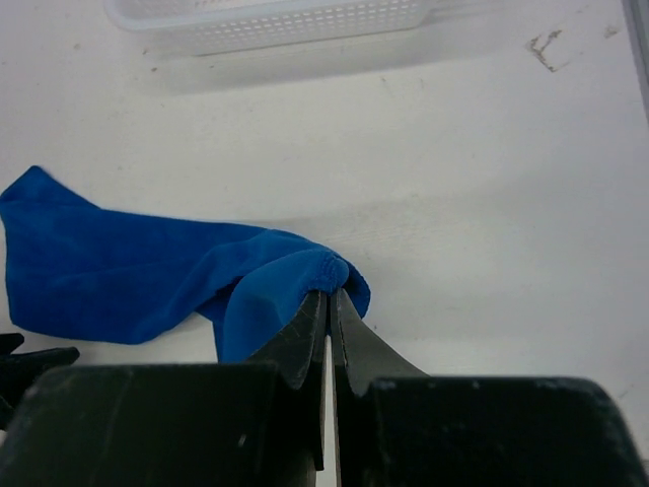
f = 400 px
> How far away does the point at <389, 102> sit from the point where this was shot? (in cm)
Roughly 43.8 cm from the viewpoint.
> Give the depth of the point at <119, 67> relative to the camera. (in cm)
About 47.6 cm.
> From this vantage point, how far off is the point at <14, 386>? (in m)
The depth is 0.340 m.
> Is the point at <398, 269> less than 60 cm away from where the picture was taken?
Yes
